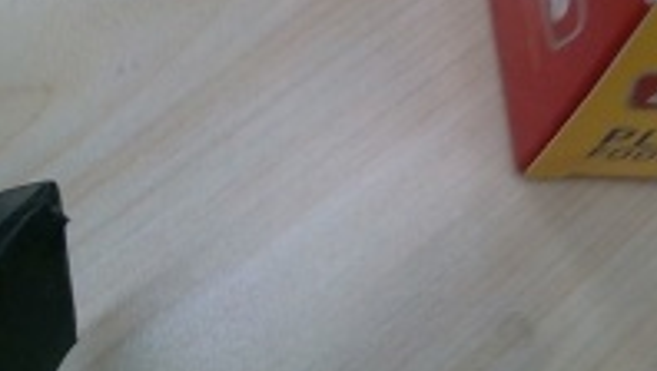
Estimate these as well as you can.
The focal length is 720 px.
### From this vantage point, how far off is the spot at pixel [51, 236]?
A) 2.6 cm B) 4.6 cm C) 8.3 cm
C) 8.3 cm

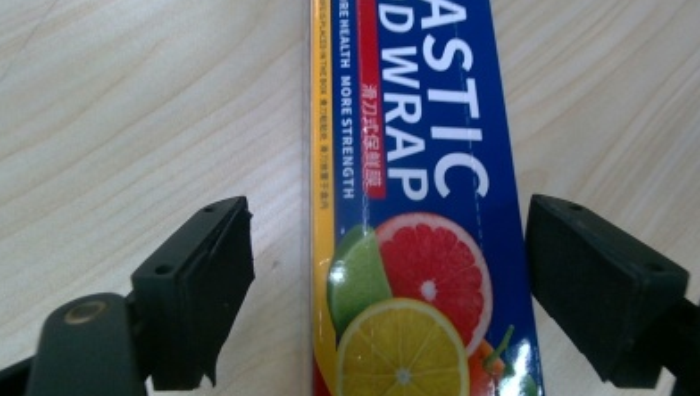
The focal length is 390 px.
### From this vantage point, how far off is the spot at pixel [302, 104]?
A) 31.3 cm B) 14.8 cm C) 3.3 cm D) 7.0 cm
B) 14.8 cm

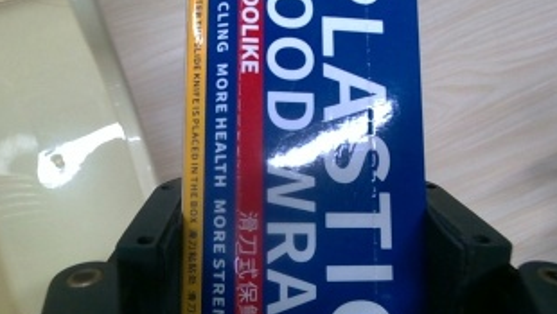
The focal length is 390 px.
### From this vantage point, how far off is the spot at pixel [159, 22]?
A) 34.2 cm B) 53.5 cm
A) 34.2 cm

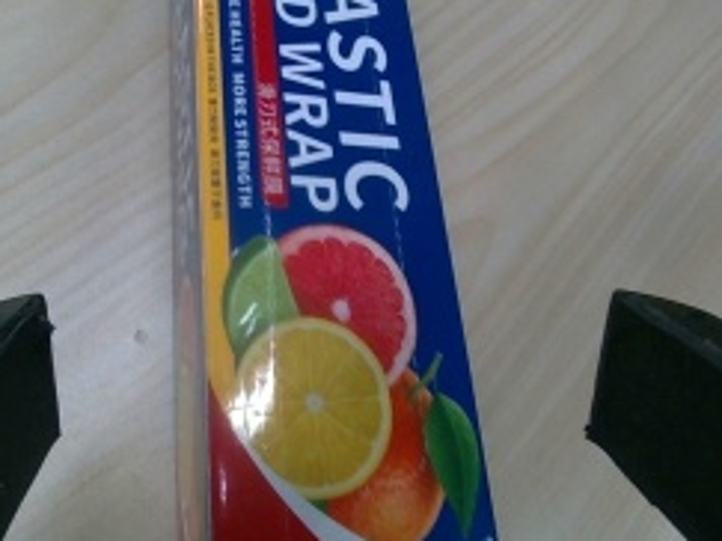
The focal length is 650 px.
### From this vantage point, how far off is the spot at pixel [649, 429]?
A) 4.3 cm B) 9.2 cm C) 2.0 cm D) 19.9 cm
B) 9.2 cm

